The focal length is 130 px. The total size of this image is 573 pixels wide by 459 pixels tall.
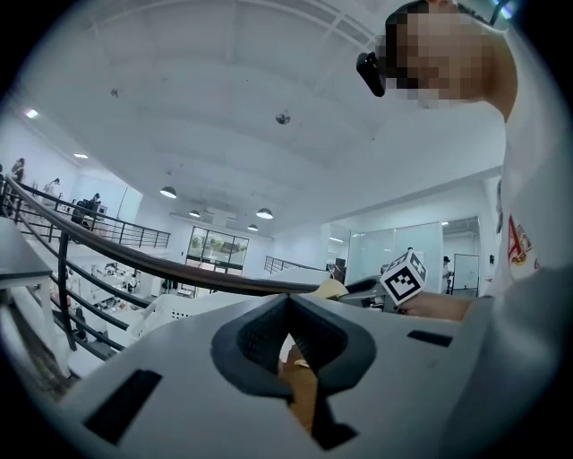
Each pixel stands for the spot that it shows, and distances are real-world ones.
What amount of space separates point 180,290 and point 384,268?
345.07 inches

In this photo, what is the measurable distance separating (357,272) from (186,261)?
24.661 feet

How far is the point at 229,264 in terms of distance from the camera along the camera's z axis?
6.466 metres

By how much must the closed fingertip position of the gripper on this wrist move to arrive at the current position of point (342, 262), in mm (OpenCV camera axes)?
(1116, 610, 2418)

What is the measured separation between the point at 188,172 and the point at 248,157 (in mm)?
2580

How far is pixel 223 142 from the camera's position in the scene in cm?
299.9

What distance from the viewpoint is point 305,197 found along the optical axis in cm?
440.5

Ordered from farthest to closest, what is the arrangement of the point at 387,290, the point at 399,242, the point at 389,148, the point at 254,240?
the point at 254,240 → the point at 399,242 → the point at 389,148 → the point at 387,290

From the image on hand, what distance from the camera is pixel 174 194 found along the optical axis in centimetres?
322.0

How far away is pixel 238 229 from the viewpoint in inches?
261.22

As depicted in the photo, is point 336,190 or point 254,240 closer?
point 336,190

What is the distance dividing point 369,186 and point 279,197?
370.5 cm

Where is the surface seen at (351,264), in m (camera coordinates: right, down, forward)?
(2.094, 1.154, 3.998)

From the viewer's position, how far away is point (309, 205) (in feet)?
13.322

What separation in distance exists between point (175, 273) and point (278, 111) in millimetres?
2924

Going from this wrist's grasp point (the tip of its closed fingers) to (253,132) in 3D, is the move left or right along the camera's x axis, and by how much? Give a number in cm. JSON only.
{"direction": "left", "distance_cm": 72.8}

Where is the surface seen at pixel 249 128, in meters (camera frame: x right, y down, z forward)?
(-0.804, -2.218, 2.550)

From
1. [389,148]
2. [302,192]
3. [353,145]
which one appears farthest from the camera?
[302,192]

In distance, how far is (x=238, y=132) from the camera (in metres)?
2.659

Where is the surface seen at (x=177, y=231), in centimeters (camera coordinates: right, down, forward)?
(-539.4, 15.0, 573.4)

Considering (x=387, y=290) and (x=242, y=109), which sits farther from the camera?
(x=242, y=109)

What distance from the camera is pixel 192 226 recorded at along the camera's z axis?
605.5cm

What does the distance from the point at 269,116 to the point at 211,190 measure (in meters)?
4.032

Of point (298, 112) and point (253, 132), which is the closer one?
point (298, 112)

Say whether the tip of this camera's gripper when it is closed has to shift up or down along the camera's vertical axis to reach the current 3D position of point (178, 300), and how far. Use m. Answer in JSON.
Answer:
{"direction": "down", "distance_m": 0.185}

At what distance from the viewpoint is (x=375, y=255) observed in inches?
139.60

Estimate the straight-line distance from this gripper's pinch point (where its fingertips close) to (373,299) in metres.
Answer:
0.243
